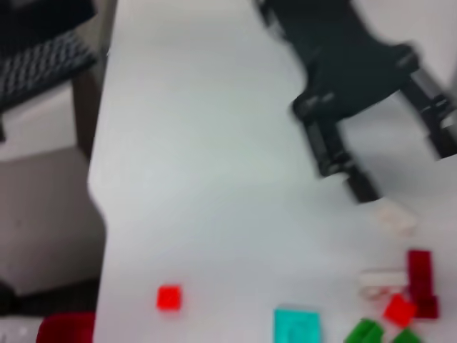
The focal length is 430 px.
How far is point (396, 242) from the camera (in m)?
0.328
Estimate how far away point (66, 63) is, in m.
0.730
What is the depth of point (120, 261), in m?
0.337
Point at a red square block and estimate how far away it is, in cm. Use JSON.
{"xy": [400, 311], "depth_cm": 29.0}
